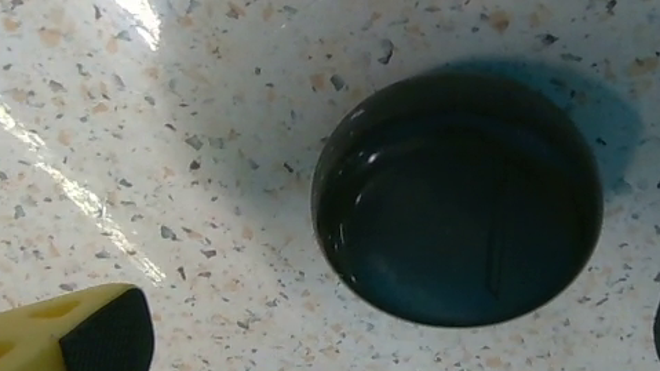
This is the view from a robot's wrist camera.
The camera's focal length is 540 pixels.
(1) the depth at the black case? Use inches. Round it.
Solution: I'd say 3 inches.
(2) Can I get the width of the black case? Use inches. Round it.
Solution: About 2 inches, judging by the image.
